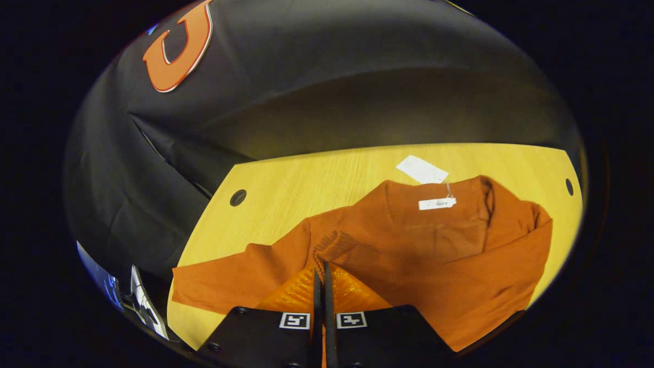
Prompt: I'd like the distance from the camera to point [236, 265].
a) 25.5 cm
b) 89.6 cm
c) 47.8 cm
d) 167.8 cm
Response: a)

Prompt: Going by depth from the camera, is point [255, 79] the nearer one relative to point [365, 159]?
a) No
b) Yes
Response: b)

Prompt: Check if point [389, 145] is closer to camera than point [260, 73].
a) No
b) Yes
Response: a)

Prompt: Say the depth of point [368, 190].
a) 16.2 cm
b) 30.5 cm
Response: b)

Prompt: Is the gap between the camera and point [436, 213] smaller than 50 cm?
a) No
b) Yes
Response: b)

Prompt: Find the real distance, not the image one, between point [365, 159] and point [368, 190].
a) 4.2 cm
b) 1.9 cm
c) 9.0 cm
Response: c)

